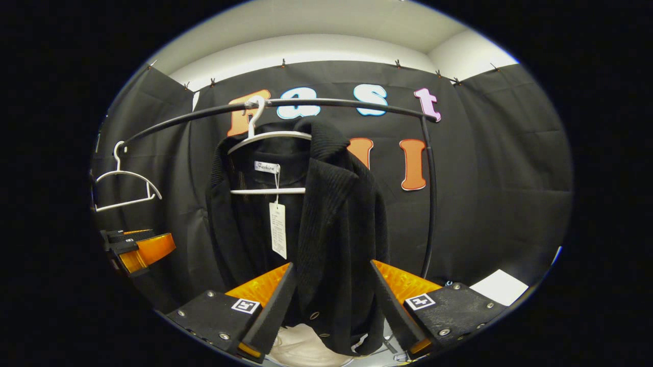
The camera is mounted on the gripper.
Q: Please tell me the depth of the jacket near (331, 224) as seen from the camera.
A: About 15.6 centimeters from the camera.
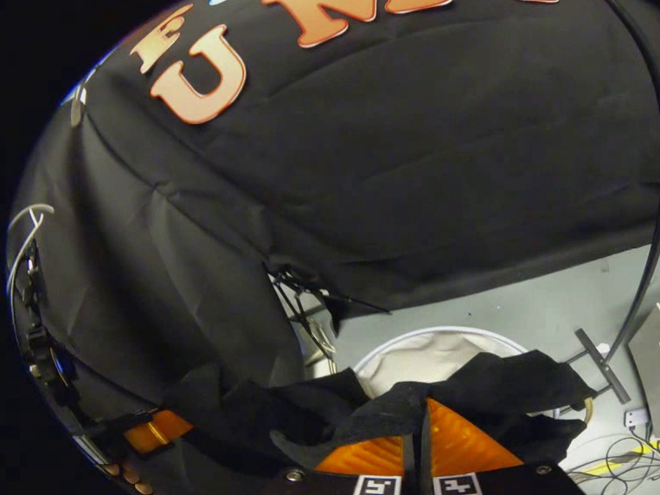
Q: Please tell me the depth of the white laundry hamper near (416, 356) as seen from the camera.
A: About 55.1 centimeters from the camera.
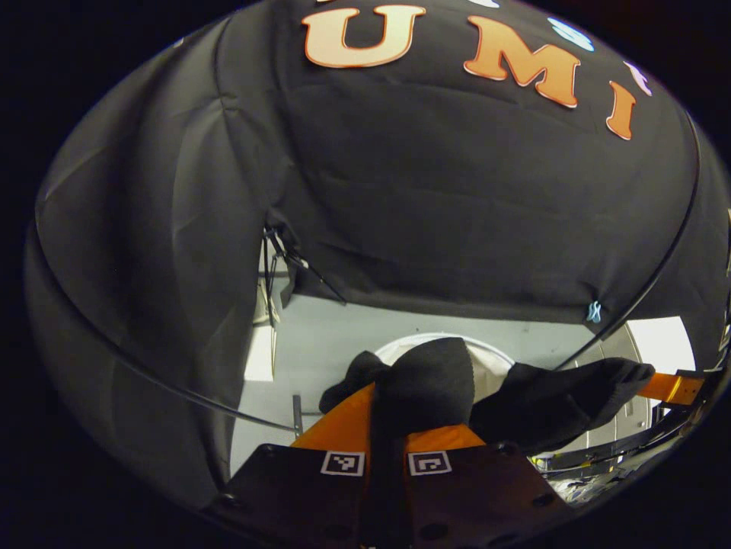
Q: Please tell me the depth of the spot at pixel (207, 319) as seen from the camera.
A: About 69.2 centimeters from the camera.
